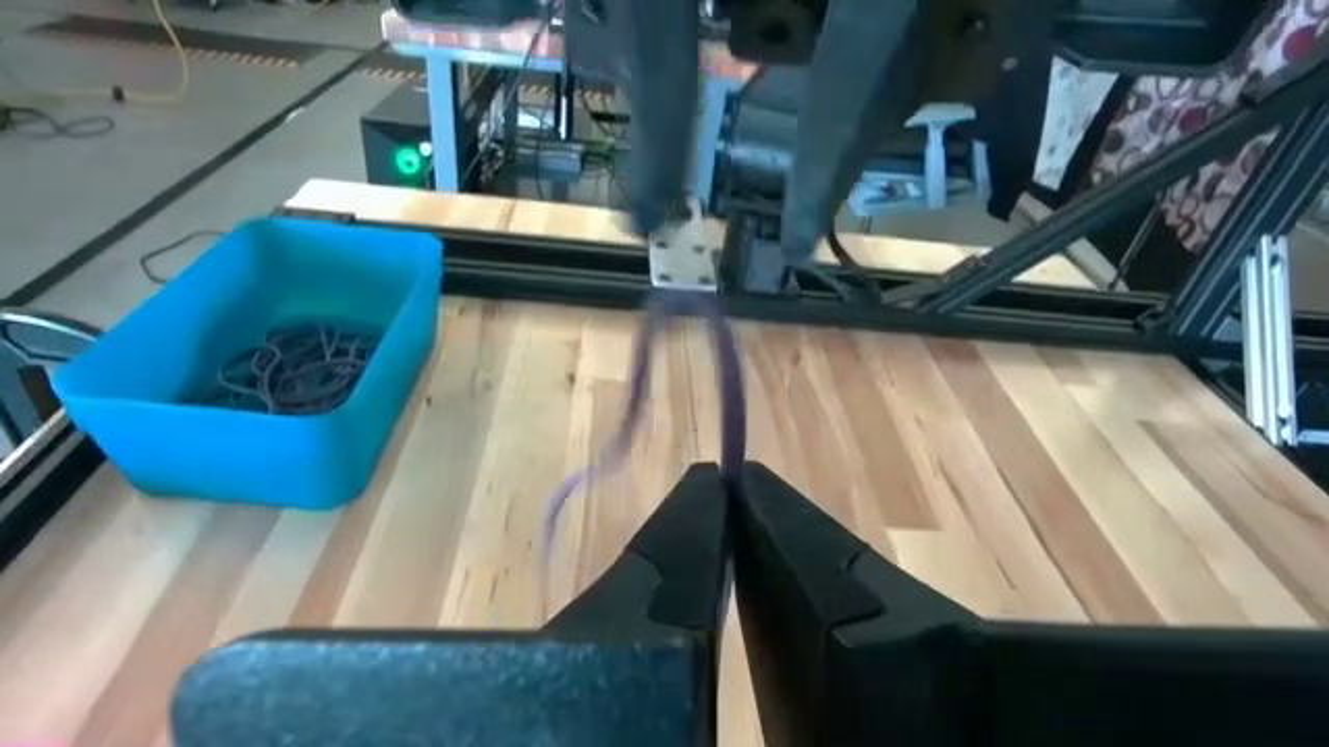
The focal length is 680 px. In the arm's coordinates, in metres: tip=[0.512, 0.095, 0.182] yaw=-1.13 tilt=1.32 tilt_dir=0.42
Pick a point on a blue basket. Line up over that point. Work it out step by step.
Blue basket: at (293, 270)
Going straight down, the gripper lands: below the image
Error right in the image ≈ -0.249 m
Error up in the image ≈ 0.324 m
Image right, in the arm's axes = (cos(yaw), sin(yaw)) = (cos(-1.13), sin(-1.13)) = (0.427, -0.904)
Image up, in the arm's axes = (-sin(yaw), cos(yaw)) = (0.904, 0.427)
Move = error right · image right + error up · image up = -0.249 · (0.427, -0.904) + 0.324 · (0.904, 0.427) = (0.187, 0.363) m
New position = tip + move = (0.512, 0.095) + (0.187, 0.363) = (0.699, 0.458) m
Distance to move = √(0.187² + 0.363²) = 0.408 m
Lined up before moving (within 0.02 m)? 0.408 ≥ 0.02, so no
